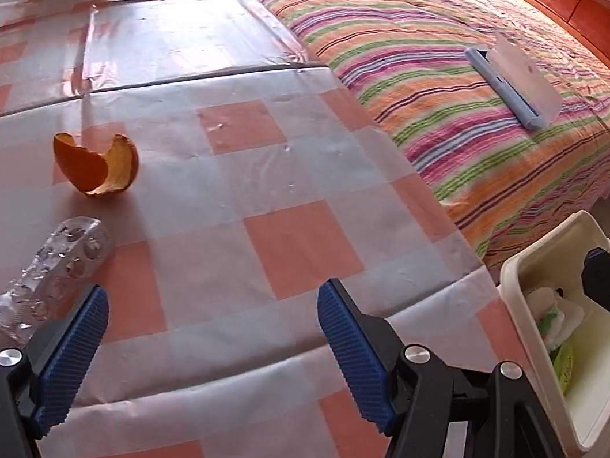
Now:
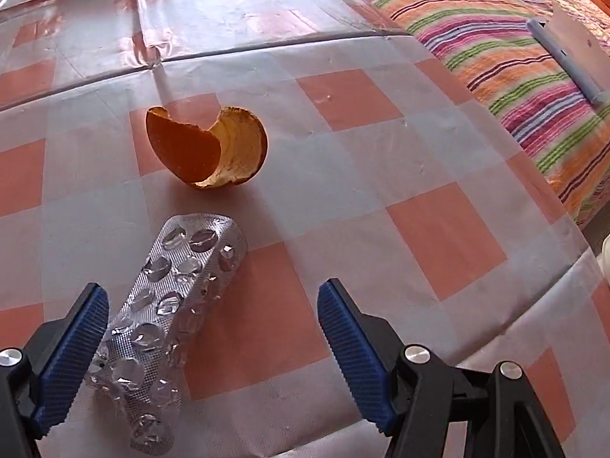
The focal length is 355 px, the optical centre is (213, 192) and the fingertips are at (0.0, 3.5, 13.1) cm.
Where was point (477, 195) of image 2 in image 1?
[346, 212]
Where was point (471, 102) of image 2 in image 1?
[367, 129]
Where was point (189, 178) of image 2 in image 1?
[83, 188]
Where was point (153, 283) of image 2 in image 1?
[39, 262]
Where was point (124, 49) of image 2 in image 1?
[65, 79]
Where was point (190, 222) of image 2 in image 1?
[73, 223]
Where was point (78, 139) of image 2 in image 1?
[16, 154]
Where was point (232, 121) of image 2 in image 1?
[119, 146]
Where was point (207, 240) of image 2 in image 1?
[78, 234]
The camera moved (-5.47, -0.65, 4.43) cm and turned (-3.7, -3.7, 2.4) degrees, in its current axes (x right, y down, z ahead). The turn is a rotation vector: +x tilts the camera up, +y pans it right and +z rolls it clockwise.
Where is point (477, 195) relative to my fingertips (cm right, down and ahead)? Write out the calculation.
Same point in image 1: (346, 212)
Lens distortion: too large to triangulate
Depth: about 16.2 cm
Right of the camera: about 15.2 cm
Down from the camera: about 0.2 cm
From the fingertips = (right, down, depth) - fingertips = (15.2, 0.2, 16.2) - (0.0, 3.5, 13.1) = (15.2, -3.3, 3.1) cm
Between the fingers? no
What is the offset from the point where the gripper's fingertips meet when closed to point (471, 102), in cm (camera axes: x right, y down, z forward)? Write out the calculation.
Same point in image 1: (367, 129)
Lens distortion: too large to triangulate
Depth: about 21.3 cm
Right of the camera: about 19.9 cm
Down from the camera: about -6.9 cm
From the fingertips = (right, down, depth) - fingertips = (19.9, -6.9, 21.3) - (0.0, 3.5, 13.1) = (19.9, -10.4, 8.2) cm
Between the fingers? no
